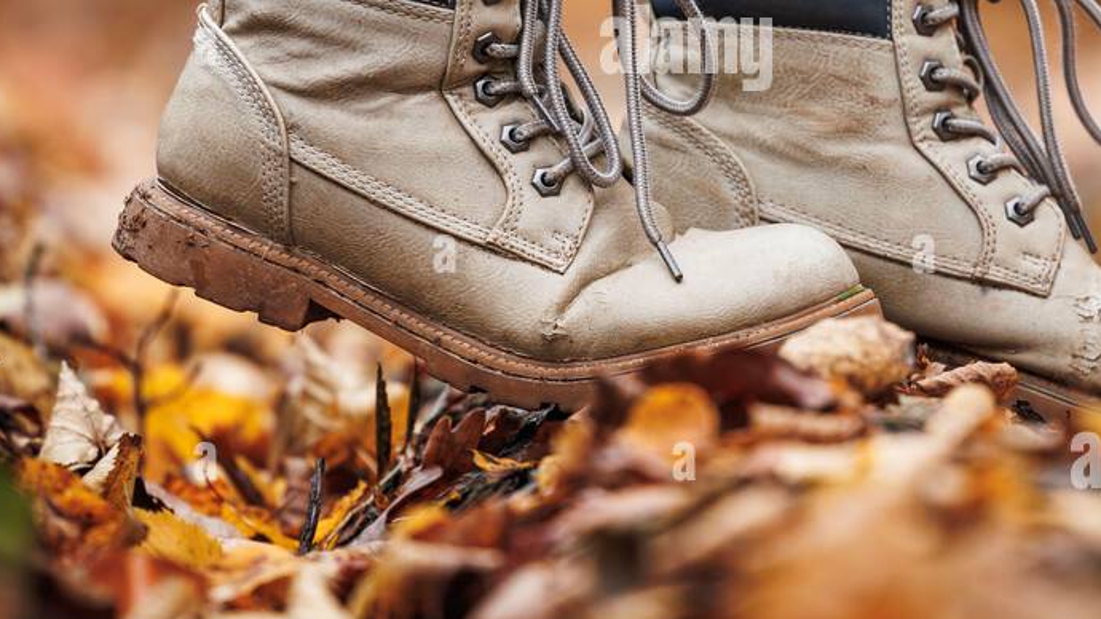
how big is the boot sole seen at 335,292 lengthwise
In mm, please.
It comes to about 273 mm.

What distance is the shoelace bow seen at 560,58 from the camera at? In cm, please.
Around 105.5 cm.

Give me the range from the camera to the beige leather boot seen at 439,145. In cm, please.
Its depth is about 100.3 cm.

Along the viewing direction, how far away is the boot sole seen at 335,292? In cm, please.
Roughly 100.6 cm from the viewpoint.

